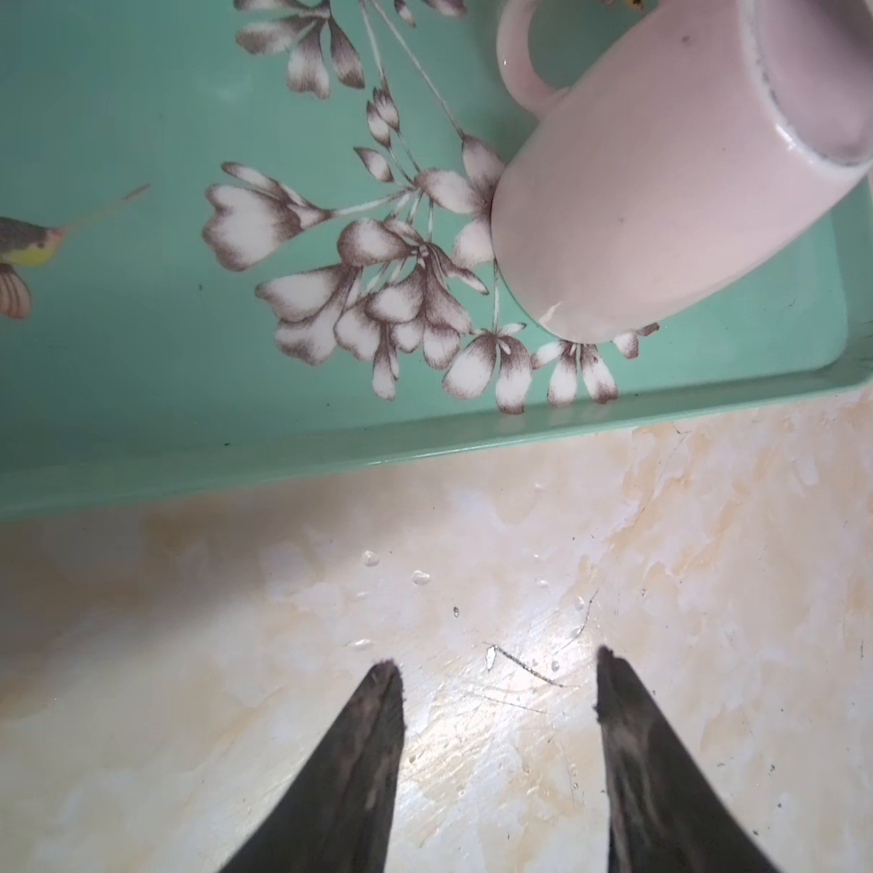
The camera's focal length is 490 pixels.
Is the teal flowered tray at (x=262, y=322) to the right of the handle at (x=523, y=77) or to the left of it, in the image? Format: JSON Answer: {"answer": "left"}
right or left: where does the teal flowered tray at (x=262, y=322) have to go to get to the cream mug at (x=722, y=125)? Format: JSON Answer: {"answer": "right"}
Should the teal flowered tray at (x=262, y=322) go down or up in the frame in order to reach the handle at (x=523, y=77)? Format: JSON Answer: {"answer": "up"}
